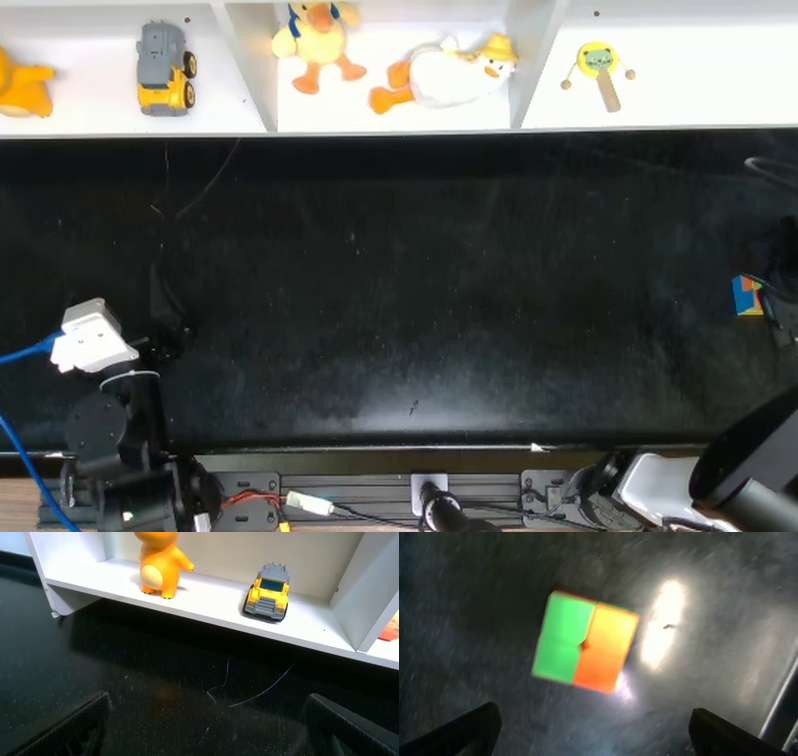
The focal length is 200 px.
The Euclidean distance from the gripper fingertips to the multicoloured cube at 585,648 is 4 cm.
